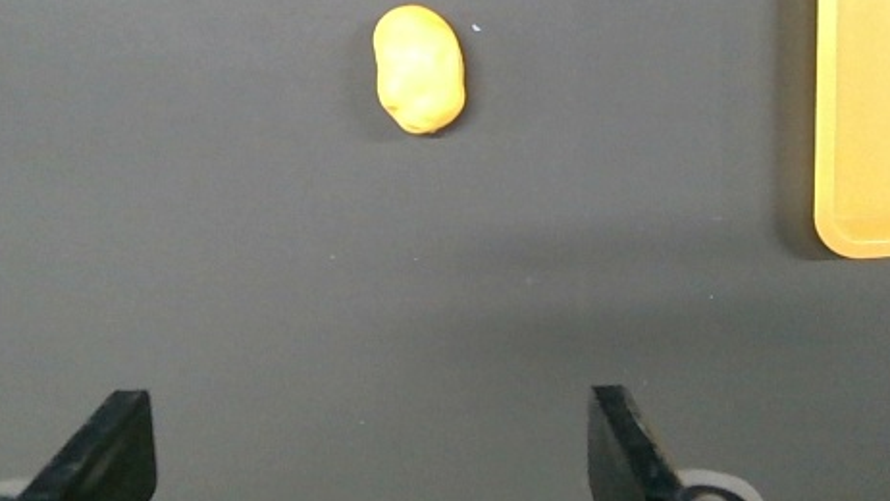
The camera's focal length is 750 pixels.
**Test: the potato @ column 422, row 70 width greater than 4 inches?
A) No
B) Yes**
A)

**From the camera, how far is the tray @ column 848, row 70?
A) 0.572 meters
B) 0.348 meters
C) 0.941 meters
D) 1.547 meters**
A)

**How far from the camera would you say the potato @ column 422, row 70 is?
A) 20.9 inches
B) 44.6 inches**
A)

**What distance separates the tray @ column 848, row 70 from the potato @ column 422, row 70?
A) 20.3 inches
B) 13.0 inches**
B)

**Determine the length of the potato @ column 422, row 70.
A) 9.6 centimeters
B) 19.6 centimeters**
A)

